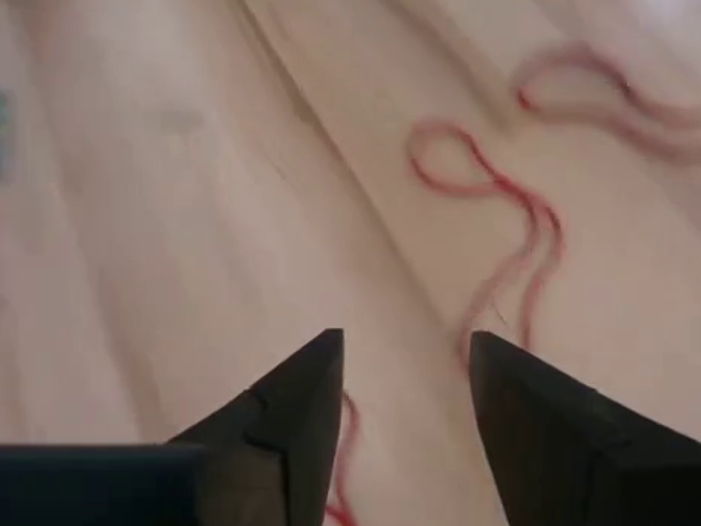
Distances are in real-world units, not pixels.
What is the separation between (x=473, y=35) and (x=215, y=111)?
0.146 meters

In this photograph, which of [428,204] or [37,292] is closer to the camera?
[428,204]

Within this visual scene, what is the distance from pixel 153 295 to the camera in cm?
23.6

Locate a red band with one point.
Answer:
(505, 185)

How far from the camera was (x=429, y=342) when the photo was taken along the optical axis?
0.664 feet

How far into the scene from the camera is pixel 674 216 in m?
0.201

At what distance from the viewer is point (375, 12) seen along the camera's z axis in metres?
0.277

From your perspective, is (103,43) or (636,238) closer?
(636,238)

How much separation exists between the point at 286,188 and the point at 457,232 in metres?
0.087

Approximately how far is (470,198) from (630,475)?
7.14 inches

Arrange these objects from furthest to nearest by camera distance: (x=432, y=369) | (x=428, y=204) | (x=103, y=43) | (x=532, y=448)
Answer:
(x=103, y=43)
(x=428, y=204)
(x=432, y=369)
(x=532, y=448)

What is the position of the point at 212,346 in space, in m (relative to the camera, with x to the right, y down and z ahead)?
(-0.061, 0.037, 0.220)

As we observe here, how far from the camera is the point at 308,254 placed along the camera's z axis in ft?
0.748

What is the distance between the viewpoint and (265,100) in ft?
0.878

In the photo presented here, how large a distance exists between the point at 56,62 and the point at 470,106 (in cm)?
25.8

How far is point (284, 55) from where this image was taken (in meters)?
0.277

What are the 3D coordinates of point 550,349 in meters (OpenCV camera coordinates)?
(0.080, 0.035, 0.192)

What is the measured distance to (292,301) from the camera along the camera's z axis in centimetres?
22.1
